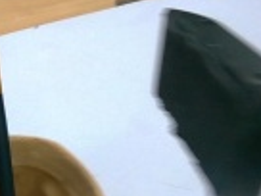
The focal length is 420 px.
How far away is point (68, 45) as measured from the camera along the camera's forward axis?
0.363 metres

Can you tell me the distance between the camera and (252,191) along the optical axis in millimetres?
92

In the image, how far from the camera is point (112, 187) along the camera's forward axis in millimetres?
268

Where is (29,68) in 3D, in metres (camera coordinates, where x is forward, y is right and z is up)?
(0.326, -0.080, 0.023)

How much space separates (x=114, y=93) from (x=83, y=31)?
0.268 feet

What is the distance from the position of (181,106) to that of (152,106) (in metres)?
0.233

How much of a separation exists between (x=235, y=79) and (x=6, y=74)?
255 millimetres

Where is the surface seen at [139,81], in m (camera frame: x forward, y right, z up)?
(0.354, 0.006, 0.014)

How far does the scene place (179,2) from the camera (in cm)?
47.5

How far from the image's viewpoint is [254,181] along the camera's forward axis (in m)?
0.091

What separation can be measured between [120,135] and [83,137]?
0.088ft

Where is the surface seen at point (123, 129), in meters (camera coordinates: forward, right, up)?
(0.308, -0.006, -0.022)

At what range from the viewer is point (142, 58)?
0.378 m

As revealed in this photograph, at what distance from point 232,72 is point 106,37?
0.308 meters

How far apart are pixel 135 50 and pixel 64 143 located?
0.442ft

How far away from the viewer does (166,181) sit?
0.937ft

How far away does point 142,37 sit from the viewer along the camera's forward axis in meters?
0.404

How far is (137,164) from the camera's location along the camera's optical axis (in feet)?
0.946
